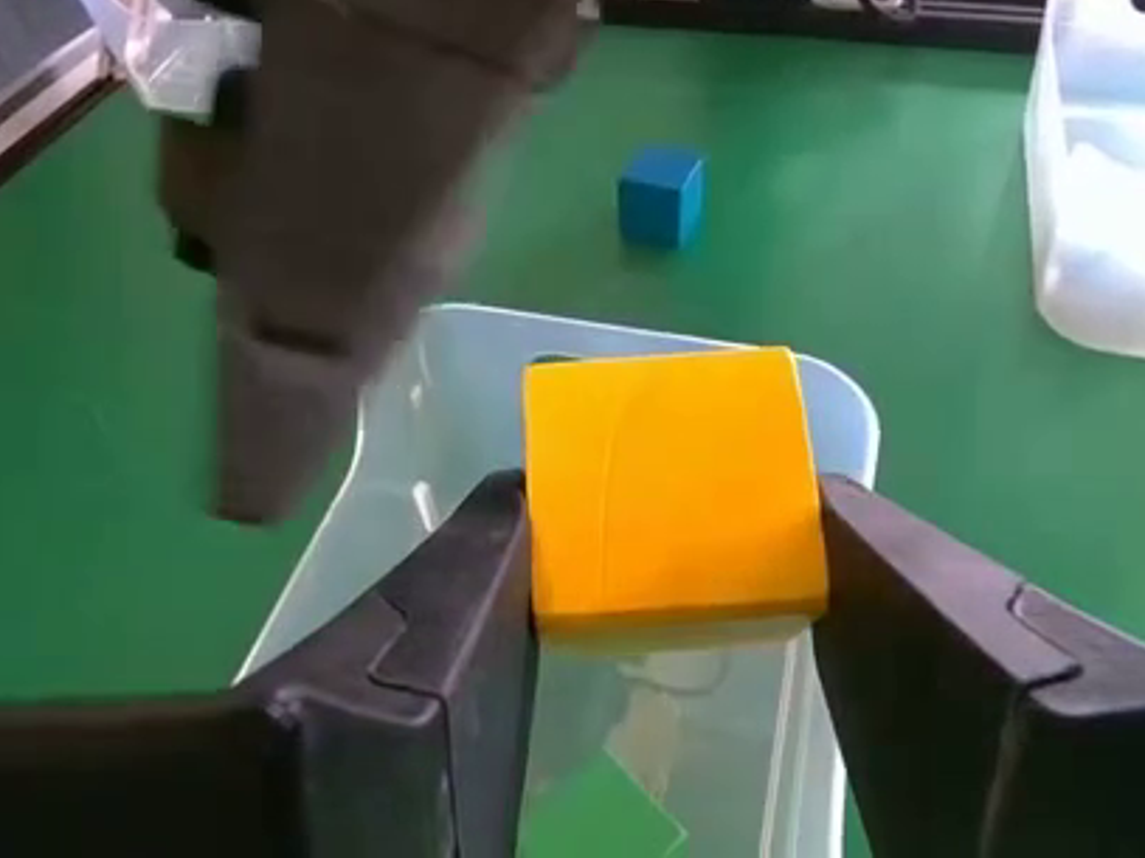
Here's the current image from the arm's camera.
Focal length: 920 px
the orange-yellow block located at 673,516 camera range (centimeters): 9.4
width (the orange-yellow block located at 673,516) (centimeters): 3.1
